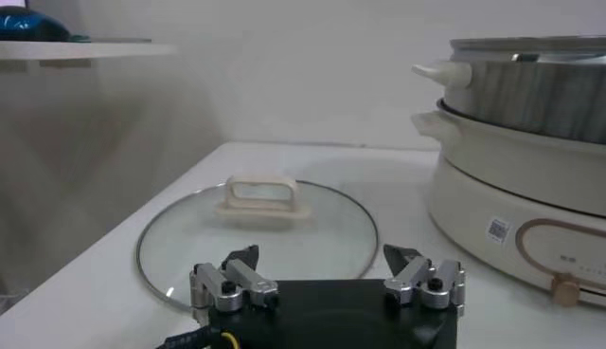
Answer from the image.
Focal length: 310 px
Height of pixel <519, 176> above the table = 108 mm.
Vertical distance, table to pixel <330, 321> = 122 mm.
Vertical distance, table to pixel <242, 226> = 0 mm.
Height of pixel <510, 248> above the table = 40 mm.
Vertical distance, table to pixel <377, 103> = 99 mm.
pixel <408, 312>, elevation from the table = 120 mm.
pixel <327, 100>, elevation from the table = 100 mm.
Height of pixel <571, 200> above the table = 100 mm.
